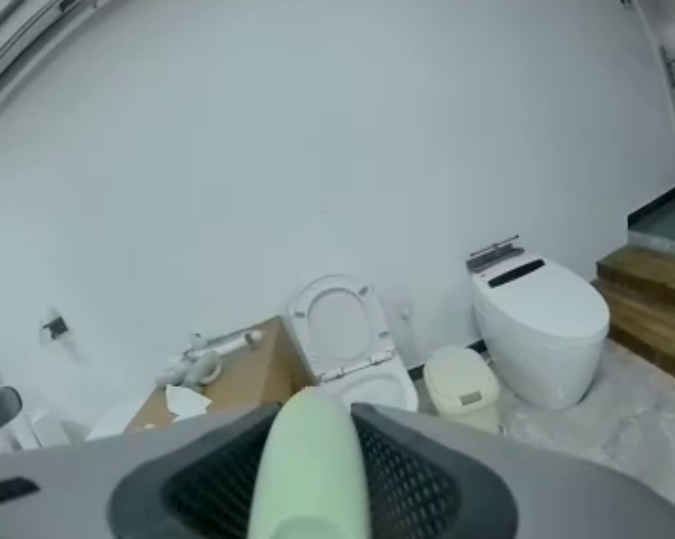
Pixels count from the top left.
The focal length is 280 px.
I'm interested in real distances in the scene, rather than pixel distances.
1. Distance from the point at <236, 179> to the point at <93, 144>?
0.81 meters
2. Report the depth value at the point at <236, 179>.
1.20 meters
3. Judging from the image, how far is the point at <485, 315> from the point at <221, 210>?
1.27 meters
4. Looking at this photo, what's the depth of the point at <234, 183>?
1.20 meters
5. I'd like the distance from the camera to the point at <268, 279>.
1.31 meters
